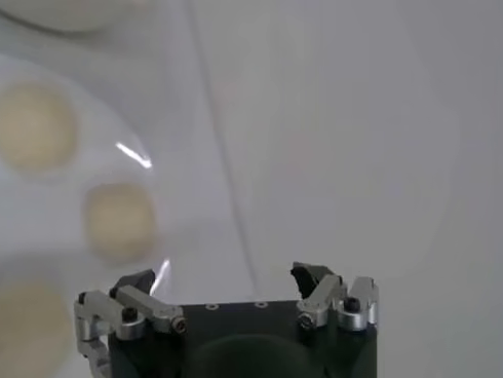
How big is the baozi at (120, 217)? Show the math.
Physical size: about 8.9 cm
Endpoints: (120, 184), (120, 260)
Apparent size = 260 - 184 = 76 px
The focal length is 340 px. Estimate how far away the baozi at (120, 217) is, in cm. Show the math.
Depth = focal length * physical size / apparent size = 340 * 8.9 / 76 = 39.8 cm
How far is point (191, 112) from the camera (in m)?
0.56
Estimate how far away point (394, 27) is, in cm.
40.1
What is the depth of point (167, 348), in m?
0.14
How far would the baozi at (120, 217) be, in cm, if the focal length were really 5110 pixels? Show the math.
Depth = focal length * physical size / apparent size = 5110 * 8.9 / 76 = 598.4 cm
